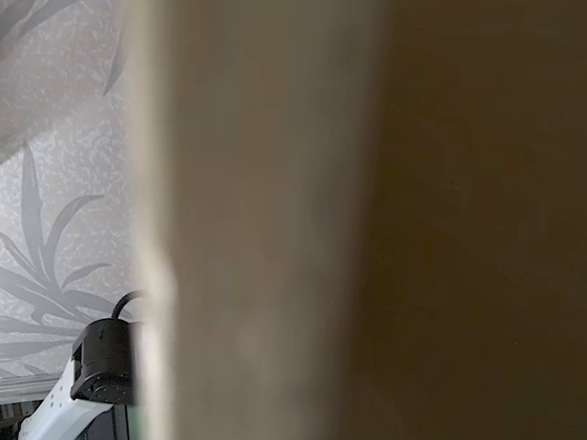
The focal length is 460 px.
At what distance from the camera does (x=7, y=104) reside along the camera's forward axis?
0.65 meters

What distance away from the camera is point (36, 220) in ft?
2.38

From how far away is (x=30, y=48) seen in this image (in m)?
0.64

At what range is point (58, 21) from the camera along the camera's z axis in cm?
64.7

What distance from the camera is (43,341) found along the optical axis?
0.80 m

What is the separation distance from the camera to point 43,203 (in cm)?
72.1

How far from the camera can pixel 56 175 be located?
2.346ft

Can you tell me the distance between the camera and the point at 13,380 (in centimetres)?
80.0

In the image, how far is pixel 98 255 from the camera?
0.79 meters
